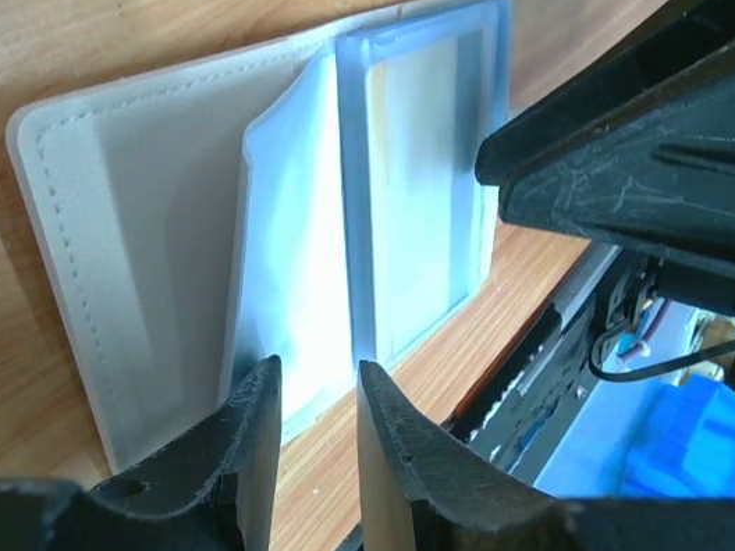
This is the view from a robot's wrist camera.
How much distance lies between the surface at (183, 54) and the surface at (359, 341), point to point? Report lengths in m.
Around 0.095m, point to point.

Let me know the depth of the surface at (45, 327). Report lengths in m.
Approximately 0.102m.

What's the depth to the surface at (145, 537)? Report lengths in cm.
Around 4.0cm.

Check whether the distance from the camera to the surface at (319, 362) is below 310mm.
Yes

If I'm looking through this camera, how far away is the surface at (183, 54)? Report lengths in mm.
That's 110mm.

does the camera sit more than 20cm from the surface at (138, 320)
No

